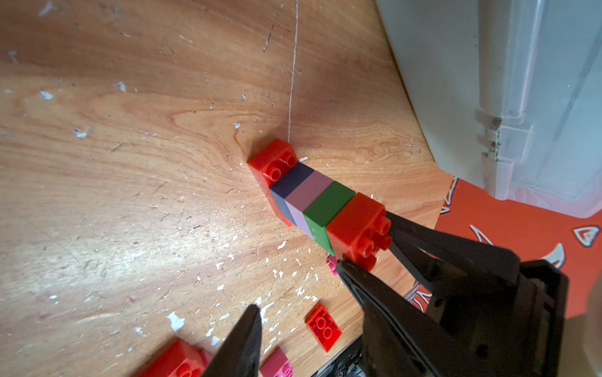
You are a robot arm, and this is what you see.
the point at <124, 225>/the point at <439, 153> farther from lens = the point at <439, 153>
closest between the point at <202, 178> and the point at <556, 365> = the point at <556, 365>
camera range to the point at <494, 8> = 13.6 centimeters
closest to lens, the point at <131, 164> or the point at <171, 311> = the point at <131, 164>
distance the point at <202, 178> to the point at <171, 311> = 10.0 centimeters
